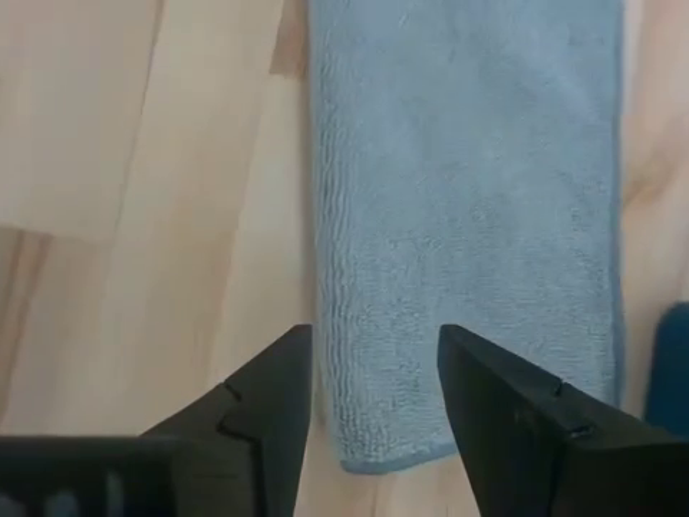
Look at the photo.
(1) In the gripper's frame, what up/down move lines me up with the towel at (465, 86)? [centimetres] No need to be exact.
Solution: up: 6cm
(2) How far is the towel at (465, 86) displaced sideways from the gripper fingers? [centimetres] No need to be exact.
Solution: right: 5cm
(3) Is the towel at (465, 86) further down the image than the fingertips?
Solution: no
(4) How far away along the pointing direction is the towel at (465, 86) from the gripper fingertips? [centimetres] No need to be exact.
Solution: 13cm
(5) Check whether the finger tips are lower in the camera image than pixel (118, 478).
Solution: no
